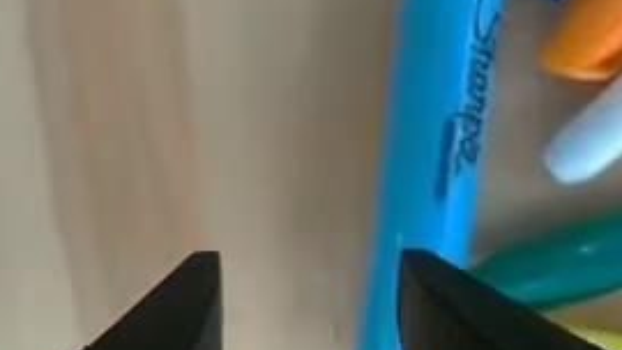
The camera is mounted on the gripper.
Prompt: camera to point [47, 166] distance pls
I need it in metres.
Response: Approximately 0.158 m.

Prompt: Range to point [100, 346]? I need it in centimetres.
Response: Roughly 7.3 cm.

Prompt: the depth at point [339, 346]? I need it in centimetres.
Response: It's roughly 15.5 cm from the lens.

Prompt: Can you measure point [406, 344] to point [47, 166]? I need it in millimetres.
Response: Close to 92 mm.

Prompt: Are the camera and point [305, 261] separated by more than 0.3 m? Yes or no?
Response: no

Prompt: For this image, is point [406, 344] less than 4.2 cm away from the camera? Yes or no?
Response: no

